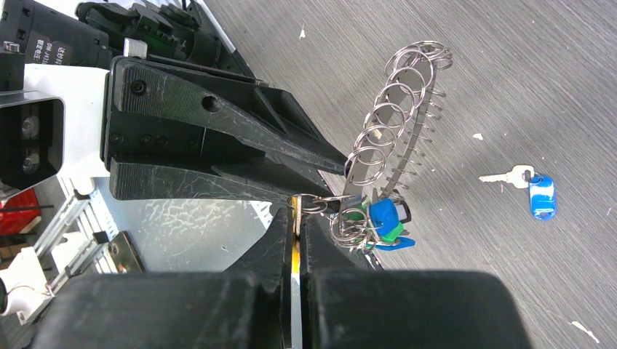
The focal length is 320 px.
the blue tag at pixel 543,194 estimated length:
1.9 in.
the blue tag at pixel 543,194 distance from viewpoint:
13.3 in.
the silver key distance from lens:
13.8 in.
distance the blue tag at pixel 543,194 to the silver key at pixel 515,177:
1.2 in.
